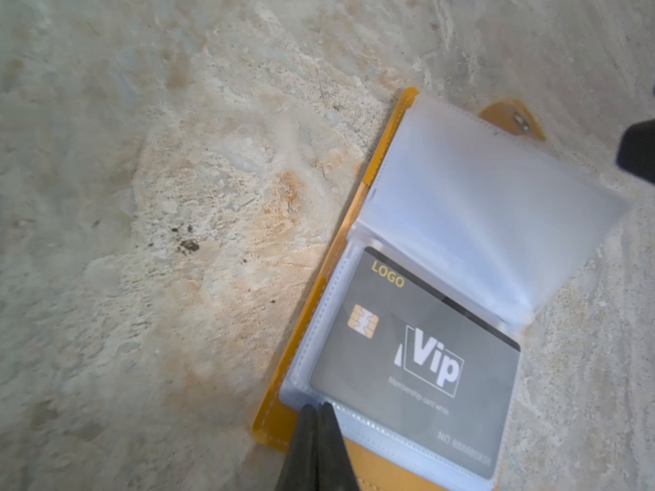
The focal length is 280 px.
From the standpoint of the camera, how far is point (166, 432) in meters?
0.083

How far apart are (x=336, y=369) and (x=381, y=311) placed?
1.05 inches

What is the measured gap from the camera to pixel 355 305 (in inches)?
4.07

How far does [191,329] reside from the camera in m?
0.092

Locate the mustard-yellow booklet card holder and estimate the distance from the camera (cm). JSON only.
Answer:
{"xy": [272, 420], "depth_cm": 9.1}

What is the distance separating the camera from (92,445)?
0.249 ft

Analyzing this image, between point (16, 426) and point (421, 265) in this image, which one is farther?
point (421, 265)

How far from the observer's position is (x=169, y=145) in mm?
103

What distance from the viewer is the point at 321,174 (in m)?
0.123

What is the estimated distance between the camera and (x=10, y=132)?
87 mm

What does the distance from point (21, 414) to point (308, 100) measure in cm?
14.5

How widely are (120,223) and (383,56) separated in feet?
0.474

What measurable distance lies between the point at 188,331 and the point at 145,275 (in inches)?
0.91

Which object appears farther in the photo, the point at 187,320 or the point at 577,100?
the point at 577,100

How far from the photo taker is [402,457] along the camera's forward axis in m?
0.098

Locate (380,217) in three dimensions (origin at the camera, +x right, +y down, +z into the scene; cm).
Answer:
(2.2, -1.1, 12.0)

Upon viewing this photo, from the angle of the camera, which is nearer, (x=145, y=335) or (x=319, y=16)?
(x=145, y=335)

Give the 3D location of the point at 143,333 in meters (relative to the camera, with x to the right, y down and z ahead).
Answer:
(-0.061, 0.027, 0.087)
